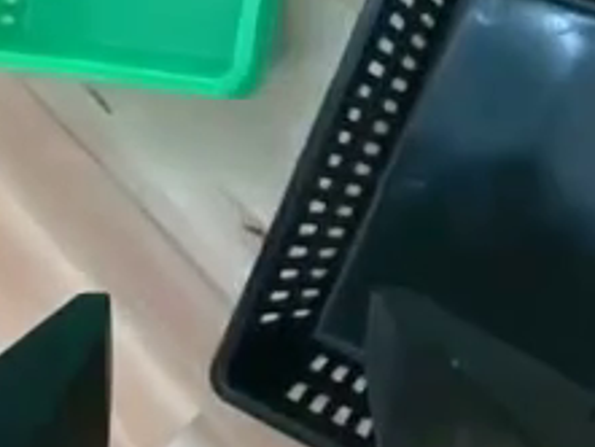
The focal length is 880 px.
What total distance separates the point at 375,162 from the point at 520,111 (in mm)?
47

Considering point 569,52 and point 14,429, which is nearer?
point 14,429

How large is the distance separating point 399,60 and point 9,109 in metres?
0.153

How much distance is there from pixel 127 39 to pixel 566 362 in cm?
17.8

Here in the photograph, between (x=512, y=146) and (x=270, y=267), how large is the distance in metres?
0.092

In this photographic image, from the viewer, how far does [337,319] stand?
0.956 feet

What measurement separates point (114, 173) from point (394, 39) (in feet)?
0.389

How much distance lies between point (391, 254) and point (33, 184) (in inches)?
5.31

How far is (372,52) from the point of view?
237mm

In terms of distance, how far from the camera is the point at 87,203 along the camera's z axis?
1.033ft

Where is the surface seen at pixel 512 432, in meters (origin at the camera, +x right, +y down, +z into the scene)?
(0.017, 0.017, 0.075)

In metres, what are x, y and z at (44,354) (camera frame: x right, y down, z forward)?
(-0.025, 0.013, 0.082)

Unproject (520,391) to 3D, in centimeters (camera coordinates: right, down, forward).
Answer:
(1.9, 1.5, 8.1)

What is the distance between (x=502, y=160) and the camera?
0.283m

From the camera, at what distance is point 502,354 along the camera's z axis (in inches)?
3.52

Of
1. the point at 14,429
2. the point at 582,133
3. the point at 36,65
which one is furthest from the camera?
the point at 582,133

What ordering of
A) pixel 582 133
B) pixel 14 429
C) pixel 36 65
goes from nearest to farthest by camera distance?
1. pixel 14 429
2. pixel 36 65
3. pixel 582 133

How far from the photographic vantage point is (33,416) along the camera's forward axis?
0.070 metres

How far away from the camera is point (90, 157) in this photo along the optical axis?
0.315 metres

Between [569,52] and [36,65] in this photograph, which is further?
[569,52]

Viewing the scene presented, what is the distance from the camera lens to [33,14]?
301 mm

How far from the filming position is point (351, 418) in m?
0.260
